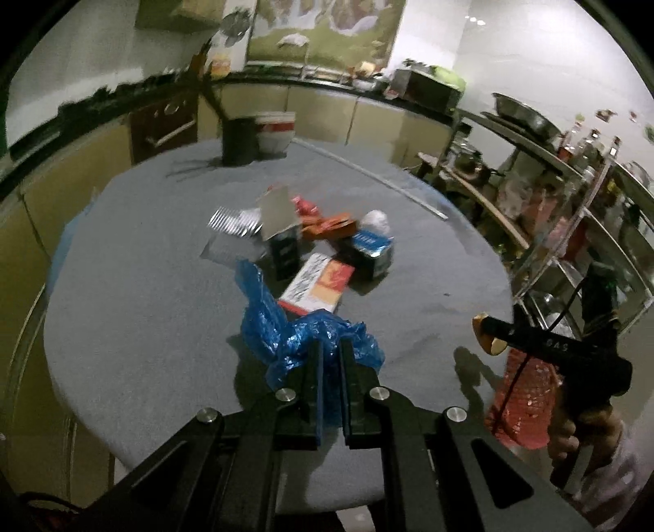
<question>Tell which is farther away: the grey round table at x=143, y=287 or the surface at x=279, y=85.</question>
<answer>surface at x=279, y=85</answer>
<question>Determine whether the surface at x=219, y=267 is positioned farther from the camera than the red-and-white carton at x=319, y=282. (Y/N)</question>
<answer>Y</answer>
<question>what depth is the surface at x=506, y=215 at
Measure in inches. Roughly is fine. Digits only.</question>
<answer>29</answer>
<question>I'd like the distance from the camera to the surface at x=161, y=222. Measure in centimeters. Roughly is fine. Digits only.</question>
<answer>32</answer>
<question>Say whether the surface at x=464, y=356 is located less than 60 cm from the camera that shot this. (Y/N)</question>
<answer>Y</answer>
